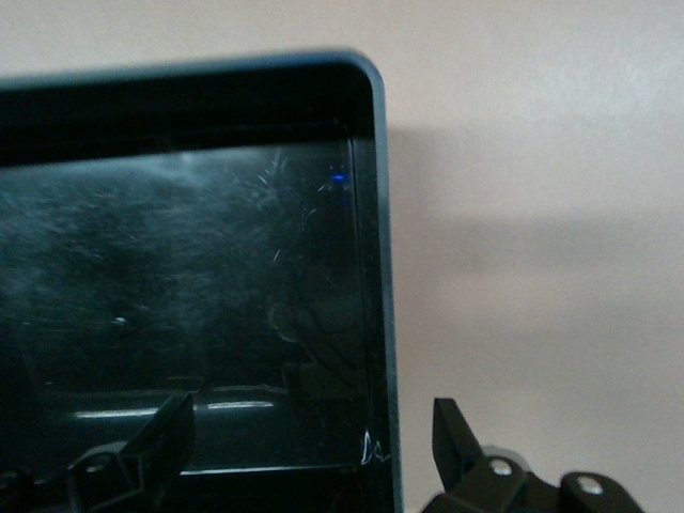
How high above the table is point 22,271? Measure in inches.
0.0 inches
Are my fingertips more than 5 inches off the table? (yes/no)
No
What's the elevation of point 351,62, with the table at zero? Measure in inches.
3.9 inches
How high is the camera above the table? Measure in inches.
9.5 inches
